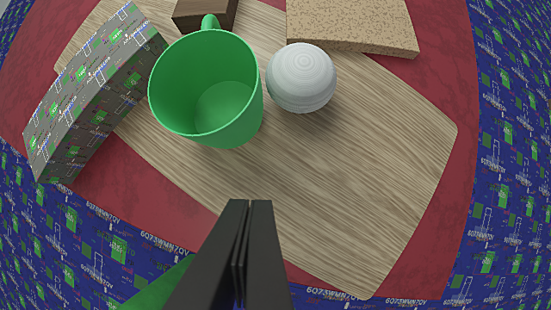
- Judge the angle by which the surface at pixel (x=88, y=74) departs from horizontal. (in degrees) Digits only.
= 0
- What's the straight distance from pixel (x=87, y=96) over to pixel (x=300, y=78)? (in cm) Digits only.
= 21
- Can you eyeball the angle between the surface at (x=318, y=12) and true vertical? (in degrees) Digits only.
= 90
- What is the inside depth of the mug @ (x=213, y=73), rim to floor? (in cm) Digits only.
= 9
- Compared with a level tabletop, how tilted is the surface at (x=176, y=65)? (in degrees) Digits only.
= 89
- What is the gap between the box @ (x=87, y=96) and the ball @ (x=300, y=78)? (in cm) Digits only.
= 11
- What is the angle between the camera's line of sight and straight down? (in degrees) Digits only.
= 7
